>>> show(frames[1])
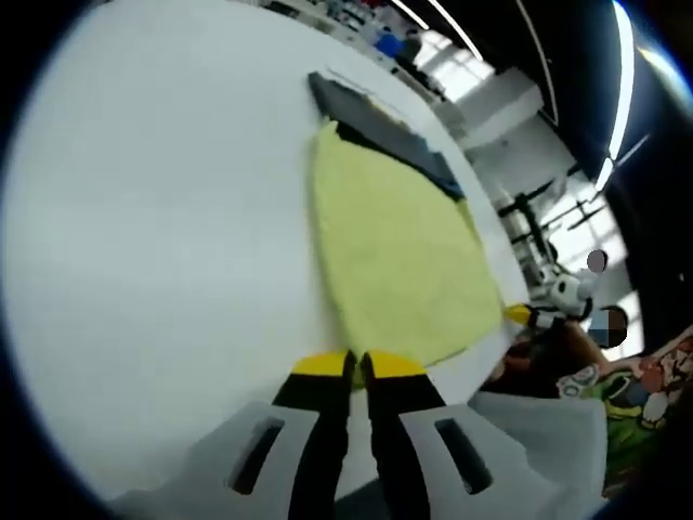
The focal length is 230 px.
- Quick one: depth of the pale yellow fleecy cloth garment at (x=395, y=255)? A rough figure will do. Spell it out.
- one hundred ninety-two millimetres
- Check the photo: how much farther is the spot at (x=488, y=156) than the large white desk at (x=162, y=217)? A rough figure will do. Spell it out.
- three thousand eight hundred ninety-two millimetres
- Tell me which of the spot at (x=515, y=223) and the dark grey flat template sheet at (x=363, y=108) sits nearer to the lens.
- the dark grey flat template sheet at (x=363, y=108)
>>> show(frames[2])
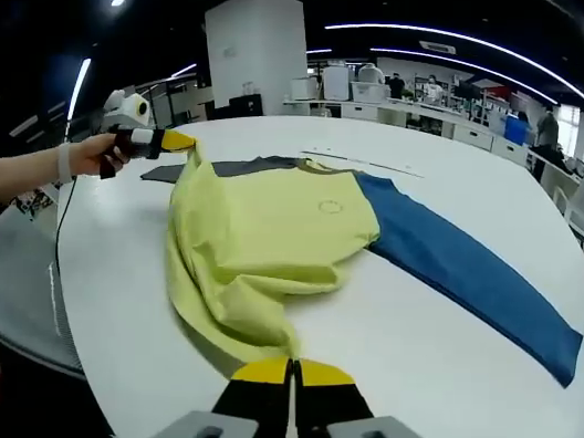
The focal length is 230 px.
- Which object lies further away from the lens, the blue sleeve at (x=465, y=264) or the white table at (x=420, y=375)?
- the blue sleeve
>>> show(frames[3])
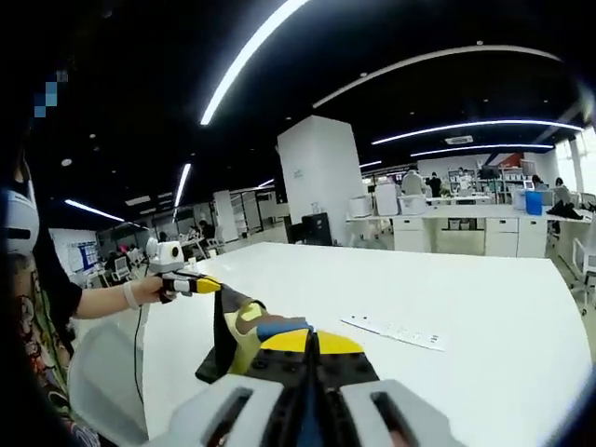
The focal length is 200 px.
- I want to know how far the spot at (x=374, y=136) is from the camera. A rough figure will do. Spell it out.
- four thousand three hundred thirty-three millimetres
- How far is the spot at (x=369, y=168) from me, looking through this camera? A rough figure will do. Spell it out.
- five thousand two hundred seventeen millimetres
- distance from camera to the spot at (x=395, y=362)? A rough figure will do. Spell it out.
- two hundred ninety-eight millimetres
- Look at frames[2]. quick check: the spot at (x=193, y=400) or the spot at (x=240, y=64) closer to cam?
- the spot at (x=193, y=400)
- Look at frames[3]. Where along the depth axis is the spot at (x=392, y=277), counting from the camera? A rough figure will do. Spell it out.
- six hundred seventy-seven millimetres
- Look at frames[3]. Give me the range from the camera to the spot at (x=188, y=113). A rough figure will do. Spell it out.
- one thousand nine hundred twenty-eight millimetres
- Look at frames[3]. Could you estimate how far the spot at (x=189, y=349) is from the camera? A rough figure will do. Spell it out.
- four hundred ten millimetres
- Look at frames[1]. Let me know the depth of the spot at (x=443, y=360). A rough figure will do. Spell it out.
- one hundred eighty-three millimetres
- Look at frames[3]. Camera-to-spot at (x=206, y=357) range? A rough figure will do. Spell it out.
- three hundred seventy-three millimetres
